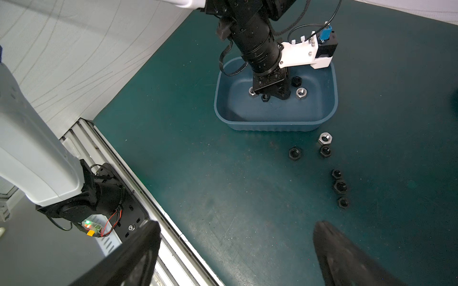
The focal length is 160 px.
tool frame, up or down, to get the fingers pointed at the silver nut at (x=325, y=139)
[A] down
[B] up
[A]
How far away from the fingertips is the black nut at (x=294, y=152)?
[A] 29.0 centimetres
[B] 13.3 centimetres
[A]
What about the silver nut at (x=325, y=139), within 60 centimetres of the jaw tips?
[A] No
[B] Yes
[B]
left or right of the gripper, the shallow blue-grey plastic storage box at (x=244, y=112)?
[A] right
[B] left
[A]
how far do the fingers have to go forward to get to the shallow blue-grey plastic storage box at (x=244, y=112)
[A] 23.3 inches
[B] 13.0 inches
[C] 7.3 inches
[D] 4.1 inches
[B]
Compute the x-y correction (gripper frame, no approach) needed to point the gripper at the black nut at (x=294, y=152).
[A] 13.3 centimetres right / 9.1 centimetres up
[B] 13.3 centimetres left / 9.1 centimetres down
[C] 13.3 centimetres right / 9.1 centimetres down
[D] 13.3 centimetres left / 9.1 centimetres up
[C]
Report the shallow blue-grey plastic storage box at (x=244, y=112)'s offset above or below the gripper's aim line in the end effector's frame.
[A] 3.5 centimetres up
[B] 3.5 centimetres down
[B]
